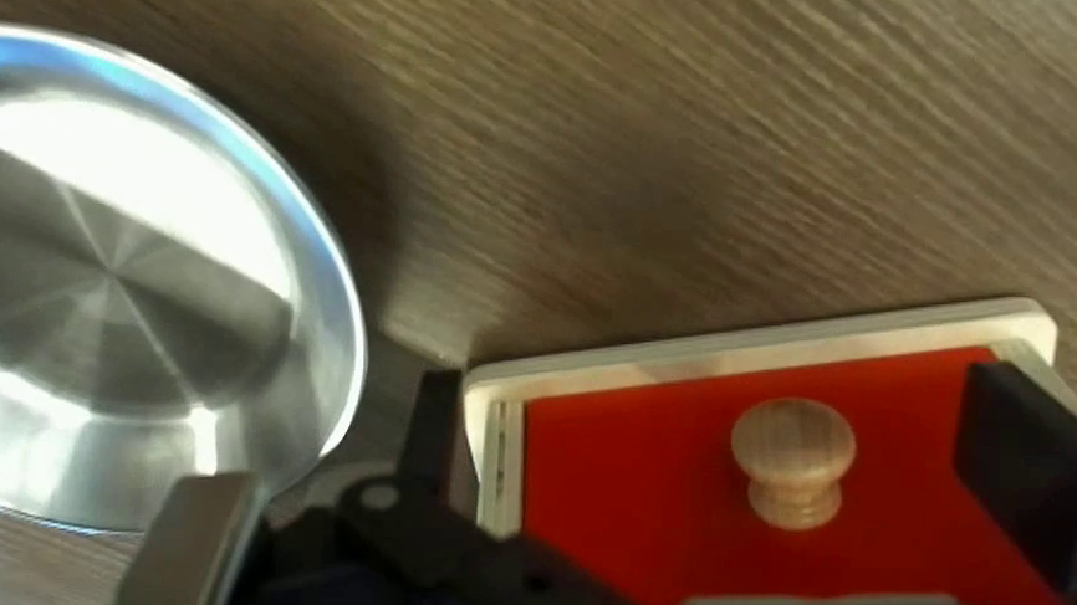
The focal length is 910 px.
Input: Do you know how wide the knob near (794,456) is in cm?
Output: Approx. 2.4 cm
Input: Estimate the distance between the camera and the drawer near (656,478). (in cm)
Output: Approx. 20.4 cm
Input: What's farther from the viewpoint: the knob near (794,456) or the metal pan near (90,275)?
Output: The metal pan
